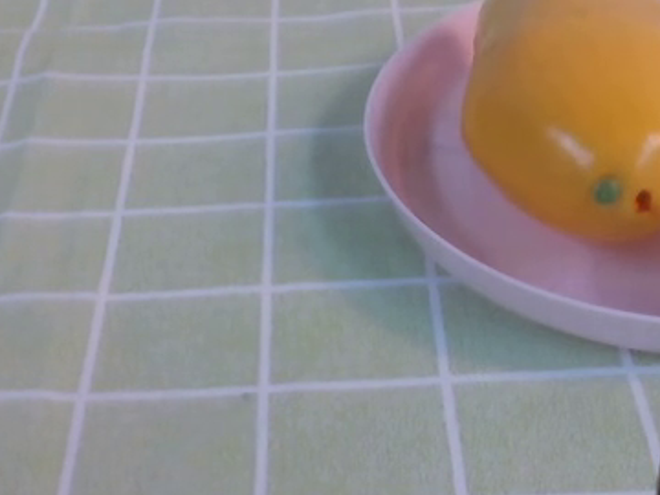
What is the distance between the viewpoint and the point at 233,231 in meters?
0.35

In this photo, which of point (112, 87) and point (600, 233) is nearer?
point (600, 233)

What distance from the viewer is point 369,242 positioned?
34.1cm

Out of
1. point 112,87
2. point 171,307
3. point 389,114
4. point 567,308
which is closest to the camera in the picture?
point 567,308

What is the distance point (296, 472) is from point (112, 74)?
208mm

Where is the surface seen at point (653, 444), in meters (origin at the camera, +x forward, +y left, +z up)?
(0.274, -0.080, -0.049)

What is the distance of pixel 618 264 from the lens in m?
0.32

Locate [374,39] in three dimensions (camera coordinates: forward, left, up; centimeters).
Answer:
(43.5, -1.7, 8.1)

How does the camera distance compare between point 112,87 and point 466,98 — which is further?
point 112,87

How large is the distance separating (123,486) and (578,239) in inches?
5.97

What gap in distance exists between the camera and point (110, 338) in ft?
1.03

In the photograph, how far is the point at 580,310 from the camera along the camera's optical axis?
0.29 m

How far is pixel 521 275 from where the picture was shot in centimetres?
32.2

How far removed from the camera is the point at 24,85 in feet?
1.39

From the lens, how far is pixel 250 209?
357mm

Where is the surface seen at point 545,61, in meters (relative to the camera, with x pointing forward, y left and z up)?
(0.317, -0.061, 0.053)

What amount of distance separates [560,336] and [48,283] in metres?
0.15

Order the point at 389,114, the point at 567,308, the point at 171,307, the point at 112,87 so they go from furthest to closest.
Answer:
1. the point at 112,87
2. the point at 389,114
3. the point at 171,307
4. the point at 567,308

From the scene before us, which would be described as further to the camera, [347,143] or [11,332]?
[347,143]

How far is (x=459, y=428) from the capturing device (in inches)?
11.12

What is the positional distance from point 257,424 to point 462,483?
2.19 inches
